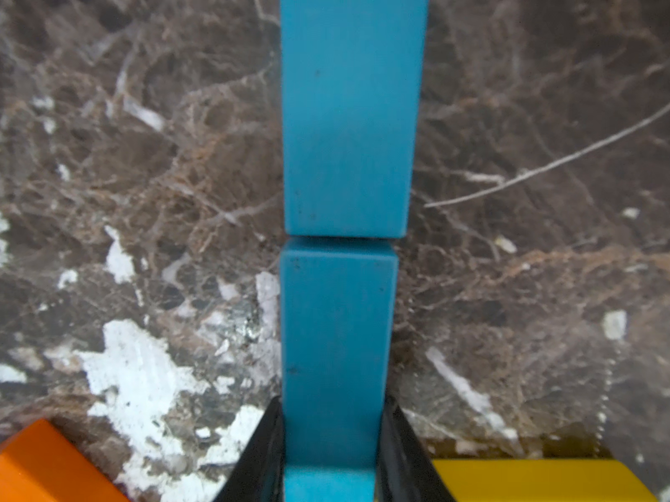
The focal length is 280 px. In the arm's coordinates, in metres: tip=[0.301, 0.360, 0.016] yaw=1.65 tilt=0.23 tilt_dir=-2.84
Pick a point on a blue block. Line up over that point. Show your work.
Blue block: pixel (338, 274)
Spot straight below the gripper: (332, 412)
Gap right in the image ≈ 0.002 m
Gap up in the image ≈ 0.051 m
Image right, in the arm's axes = (cos(yaw), sin(yaw)) = (cos(1.65), sin(1.65)) = (-0.079, 0.997)
Image up, in the arm's axes = (-sin(yaw), cos(yaw)) = (-0.997, -0.079)
Move = gap right * image right + gap up * image up = 0.002 * (-0.079, 0.997) + 0.051 * (-0.997, -0.079) = (-0.051, -0.002) m
Target = tip + move = (0.301, 0.360) + (-0.051, -0.002) = (0.250, 0.358) m
Length of the move = sqrt((-0.051)^2 + (-0.002)^2) = 0.051 m
Lined up already (within 0.02 m)? 0.051 >= 0.02, so no
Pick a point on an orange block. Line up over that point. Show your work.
Orange block: pixel (33, 469)
Spot straight below the gripper: (332, 412)
Gap right in the image ≈ -0.101 m
Gap up in the image ≈ -0.019 m
Image right, in the arm's axes = (cos(yaw), sin(yaw)) = (cos(1.65), sin(1.65)) = (-0.079, 0.997)
Image up, in the arm's axes = (-sin(yaw), cos(yaw)) = (-0.997, -0.079)
Move = gap right * image right + gap up * image up = -0.101 * (-0.079, 0.997) + (-0.019) * (-0.997, -0.079) = (0.027, -0.099) m
Target = tip + move = (0.301, 0.360) + (0.027, -0.099) = (0.328, 0.261) m
Length of the move = sqrt(0.027^2 + (-0.099)^2) = 0.103 m
Lined up already (within 0.02 m)? 0.103 >= 0.02, so no
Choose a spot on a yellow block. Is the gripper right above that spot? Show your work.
Yellow block: pixel (558, 480)
Spot straight below the gripper: (332, 412)
Gap right in the image ≈ 0.078 m
Gap up in the image ≈ -0.021 m
Image right, in the arm's axes = (cos(yaw), sin(yaw)) = (cos(1.65), sin(1.65)) = (-0.079, 0.997)
Image up, in the arm's axes = (-sin(yaw), cos(yaw)) = (-0.997, -0.079)
Move = gap right * image right + gap up * image up = 0.078 * (-0.079, 0.997) + (-0.021) * (-0.997, -0.079) = (0.015, 0.079) m
Target = tip + move = (0.301, 0.360) + (0.015, 0.079) = (0.316, 0.439) m
Length of the move = sqrt(0.015^2 + 0.079^2) = 0.080 m
Lined up (within 0.02 m)? 0.080 >= 0.02, so no
